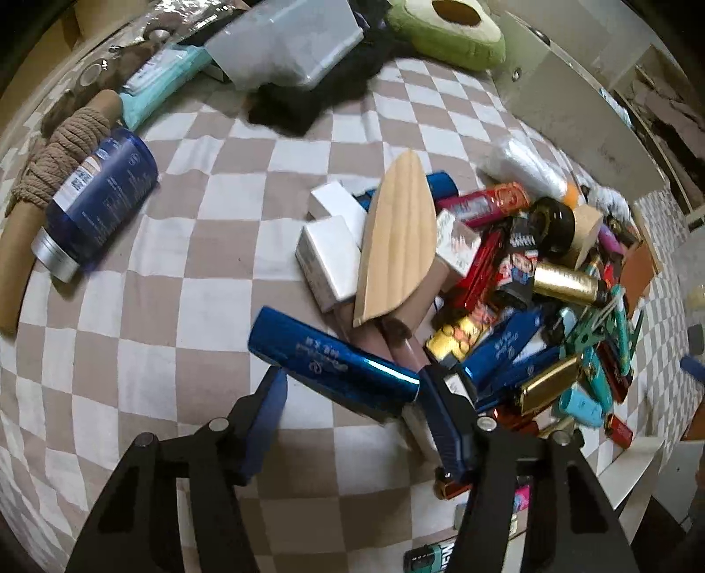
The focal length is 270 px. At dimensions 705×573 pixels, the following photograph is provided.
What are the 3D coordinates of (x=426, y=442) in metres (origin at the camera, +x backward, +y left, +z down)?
(-0.117, -0.038, 0.069)

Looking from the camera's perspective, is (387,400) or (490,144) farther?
(490,144)

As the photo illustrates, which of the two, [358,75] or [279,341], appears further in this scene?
[358,75]

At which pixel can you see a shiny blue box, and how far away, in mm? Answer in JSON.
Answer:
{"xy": [331, 362], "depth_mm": 117}

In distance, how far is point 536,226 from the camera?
157mm

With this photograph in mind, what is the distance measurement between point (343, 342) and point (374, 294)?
0.030 meters

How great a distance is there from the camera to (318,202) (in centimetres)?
13.4

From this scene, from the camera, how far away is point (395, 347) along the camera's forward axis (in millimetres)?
126

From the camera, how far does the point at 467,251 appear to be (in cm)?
13.9

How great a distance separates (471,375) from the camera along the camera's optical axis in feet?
0.399

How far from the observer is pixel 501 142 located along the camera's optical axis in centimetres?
15.6

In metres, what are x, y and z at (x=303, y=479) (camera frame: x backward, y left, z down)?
(-0.109, 0.022, 0.085)

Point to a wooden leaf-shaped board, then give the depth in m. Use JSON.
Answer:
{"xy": [397, 237], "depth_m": 0.111}

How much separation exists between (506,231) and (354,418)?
0.147 meters

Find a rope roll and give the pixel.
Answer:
[57,158]

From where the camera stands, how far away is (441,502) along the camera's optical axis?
11.7cm

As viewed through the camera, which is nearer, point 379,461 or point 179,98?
point 379,461

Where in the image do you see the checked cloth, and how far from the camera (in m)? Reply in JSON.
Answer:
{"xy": [176, 331], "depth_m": 0.115}

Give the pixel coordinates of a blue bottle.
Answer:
[102, 202]

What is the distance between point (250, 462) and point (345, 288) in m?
0.077

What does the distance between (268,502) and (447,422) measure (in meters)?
0.096

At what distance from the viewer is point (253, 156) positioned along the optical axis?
155mm
